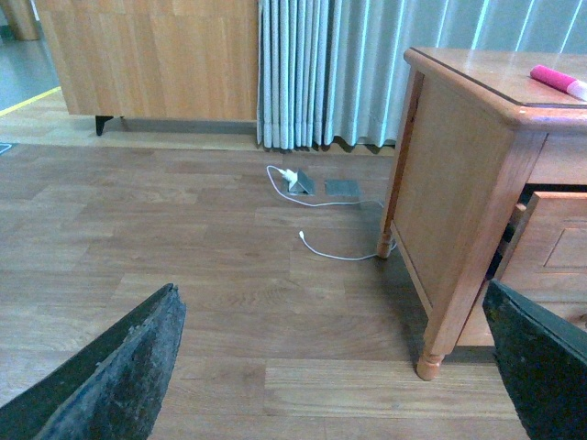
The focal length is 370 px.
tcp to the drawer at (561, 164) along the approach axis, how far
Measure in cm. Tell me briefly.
Around 32 centimetres to go.

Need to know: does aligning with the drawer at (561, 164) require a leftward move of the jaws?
Nope.

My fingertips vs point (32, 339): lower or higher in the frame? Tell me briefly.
In the frame, the fingertips appear higher than point (32, 339).

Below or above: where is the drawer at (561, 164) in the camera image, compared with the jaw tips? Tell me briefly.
In the camera image, the drawer at (561, 164) is above the jaw tips.

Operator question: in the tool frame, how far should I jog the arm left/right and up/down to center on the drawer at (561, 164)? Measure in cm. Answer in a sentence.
The gripper should go 30 centimetres to the right and 8 centimetres down.

